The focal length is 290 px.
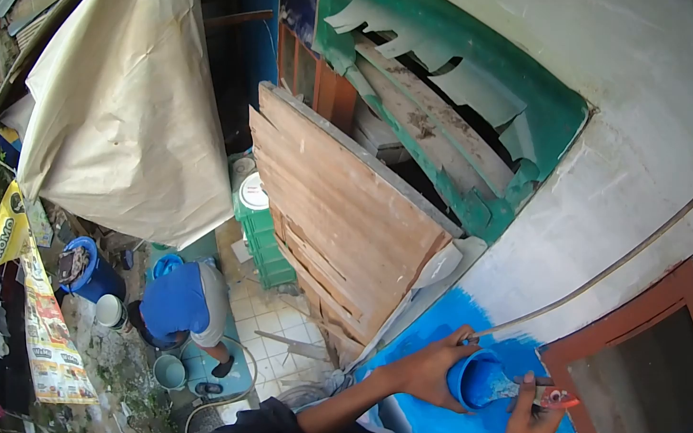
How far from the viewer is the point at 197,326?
58.84 inches

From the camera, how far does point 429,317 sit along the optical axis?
2.832 ft

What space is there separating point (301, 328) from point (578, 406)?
2291mm

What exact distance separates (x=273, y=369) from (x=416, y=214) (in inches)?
84.37

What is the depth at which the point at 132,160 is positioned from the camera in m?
1.12

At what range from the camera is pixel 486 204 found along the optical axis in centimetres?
52.5

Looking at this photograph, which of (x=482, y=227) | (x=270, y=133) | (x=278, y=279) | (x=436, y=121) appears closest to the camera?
(x=482, y=227)

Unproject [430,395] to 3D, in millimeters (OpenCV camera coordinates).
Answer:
(111, 239, 326)

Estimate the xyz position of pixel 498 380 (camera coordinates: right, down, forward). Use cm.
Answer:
(19.7, 21.4, 29.9)

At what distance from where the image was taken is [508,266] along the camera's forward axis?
0.51 m

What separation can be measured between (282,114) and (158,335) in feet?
5.73

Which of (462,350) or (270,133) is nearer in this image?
(462,350)

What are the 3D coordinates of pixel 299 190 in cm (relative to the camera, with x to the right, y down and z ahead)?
(-16.4, -8.8, 100.1)

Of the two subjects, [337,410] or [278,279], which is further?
[278,279]

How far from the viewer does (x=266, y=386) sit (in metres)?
2.07

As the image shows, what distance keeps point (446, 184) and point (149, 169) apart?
1.36 metres

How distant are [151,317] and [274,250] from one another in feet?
3.48

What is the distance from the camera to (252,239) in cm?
197.8

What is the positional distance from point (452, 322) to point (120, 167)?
1.57m

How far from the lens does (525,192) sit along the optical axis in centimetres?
43.4

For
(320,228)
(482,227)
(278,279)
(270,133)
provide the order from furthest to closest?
(278,279) → (320,228) → (270,133) → (482,227)

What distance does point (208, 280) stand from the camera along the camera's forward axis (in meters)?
1.57
